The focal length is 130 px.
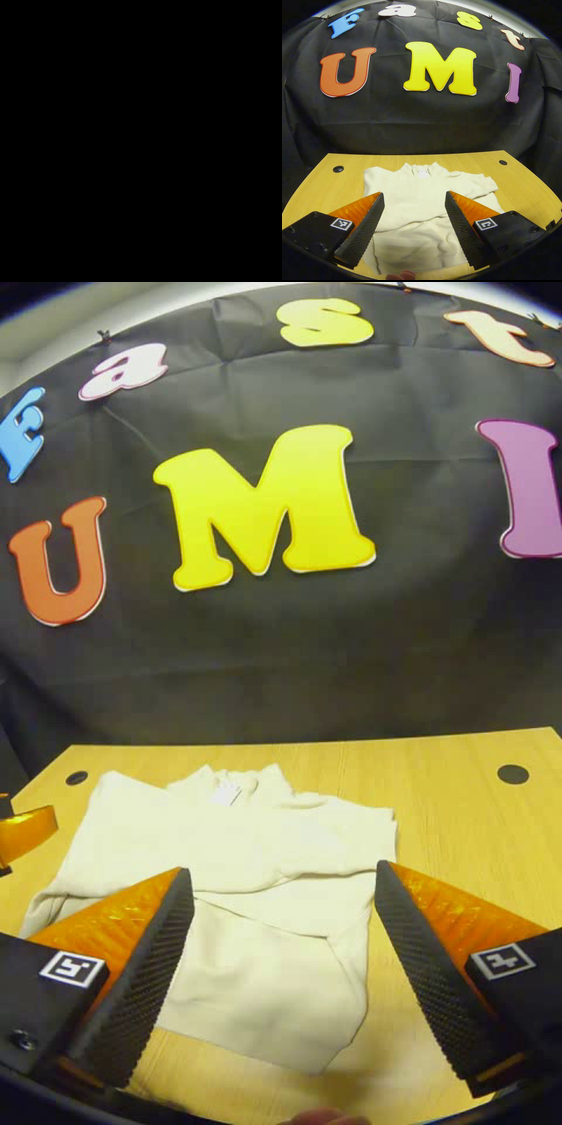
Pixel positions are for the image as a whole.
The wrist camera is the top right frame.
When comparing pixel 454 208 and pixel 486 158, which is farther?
pixel 486 158

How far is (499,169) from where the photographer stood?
1.660 feet

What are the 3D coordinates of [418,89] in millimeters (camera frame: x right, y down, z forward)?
(-13, -249, 502)

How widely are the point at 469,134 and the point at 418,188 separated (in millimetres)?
422

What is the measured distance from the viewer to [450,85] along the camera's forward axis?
504 mm

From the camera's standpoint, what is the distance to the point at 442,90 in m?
0.513

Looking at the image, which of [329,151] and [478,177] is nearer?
[478,177]

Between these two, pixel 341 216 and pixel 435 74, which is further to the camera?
pixel 435 74

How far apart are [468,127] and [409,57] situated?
0.482 m

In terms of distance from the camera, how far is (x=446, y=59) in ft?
1.479

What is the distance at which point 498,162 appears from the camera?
1.841 ft

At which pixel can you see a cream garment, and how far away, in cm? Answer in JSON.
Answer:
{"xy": [418, 210], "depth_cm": 28.3}

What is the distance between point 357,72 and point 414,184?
59.2 centimetres

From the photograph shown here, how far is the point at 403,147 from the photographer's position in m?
0.615

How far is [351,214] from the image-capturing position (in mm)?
77

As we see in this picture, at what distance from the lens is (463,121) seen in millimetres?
592

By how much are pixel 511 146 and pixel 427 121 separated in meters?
0.644

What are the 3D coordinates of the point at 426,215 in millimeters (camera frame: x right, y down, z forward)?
(14, 220, 265)
